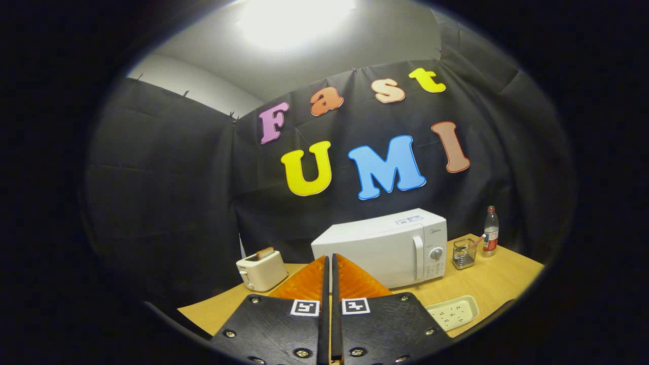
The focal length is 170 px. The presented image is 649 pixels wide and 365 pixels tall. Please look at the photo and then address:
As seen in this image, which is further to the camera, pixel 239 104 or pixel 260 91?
pixel 260 91

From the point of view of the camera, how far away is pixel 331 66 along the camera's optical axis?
1.700m

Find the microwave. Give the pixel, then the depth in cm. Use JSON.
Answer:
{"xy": [382, 248], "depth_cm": 40.3}

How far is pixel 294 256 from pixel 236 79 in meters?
2.670

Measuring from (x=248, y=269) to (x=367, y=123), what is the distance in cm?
94.2

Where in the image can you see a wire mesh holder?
[463,253]

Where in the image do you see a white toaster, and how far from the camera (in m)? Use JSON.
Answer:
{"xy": [262, 269], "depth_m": 0.521}

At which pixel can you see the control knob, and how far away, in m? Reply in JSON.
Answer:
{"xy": [436, 254], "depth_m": 0.358}

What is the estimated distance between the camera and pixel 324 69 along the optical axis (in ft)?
5.803

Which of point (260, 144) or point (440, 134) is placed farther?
point (260, 144)

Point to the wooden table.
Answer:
(501, 281)

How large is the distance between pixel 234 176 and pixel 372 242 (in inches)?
40.88

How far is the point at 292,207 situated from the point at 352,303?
0.853 meters

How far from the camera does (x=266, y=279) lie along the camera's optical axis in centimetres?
52.0

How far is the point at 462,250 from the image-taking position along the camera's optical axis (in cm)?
40.4

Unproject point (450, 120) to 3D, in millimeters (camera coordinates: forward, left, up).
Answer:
(642, -654, 421)

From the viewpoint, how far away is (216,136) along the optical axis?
0.957 m

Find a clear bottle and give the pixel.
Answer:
(489,230)

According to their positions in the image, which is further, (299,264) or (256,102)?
(256,102)

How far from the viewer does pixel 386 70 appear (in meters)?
0.781

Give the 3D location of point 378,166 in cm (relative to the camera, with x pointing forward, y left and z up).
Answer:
(76.6, -23.8, 12.7)

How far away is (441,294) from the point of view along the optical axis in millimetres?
285

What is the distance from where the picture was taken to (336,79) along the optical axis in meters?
0.892
